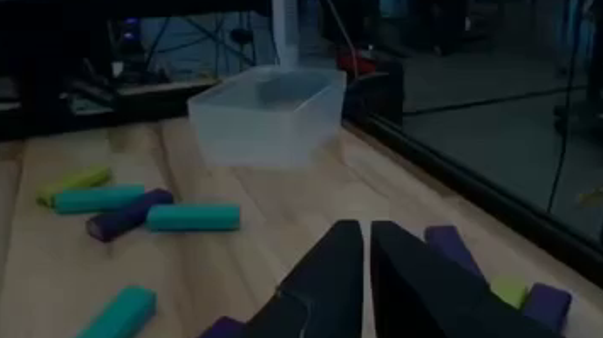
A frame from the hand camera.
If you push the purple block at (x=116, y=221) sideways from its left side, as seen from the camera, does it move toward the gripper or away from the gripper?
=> toward the gripper
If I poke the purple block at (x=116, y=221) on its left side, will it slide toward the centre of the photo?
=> yes
